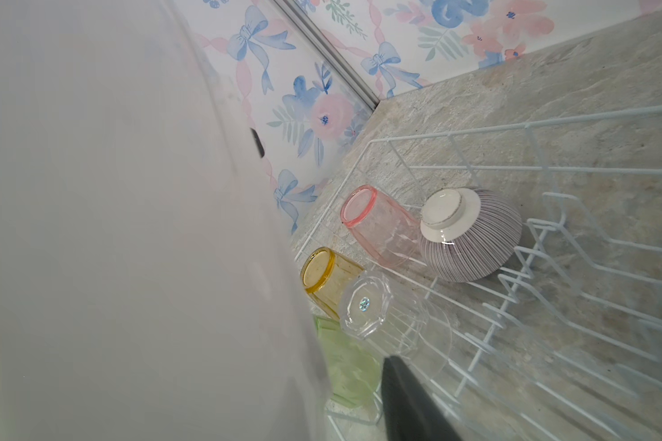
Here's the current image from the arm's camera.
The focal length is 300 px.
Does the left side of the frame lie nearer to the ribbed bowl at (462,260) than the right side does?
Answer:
no
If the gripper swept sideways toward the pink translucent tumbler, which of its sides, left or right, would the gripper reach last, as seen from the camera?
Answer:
right
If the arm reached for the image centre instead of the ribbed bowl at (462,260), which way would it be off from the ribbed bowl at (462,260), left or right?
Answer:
left
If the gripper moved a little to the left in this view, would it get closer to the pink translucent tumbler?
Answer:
no
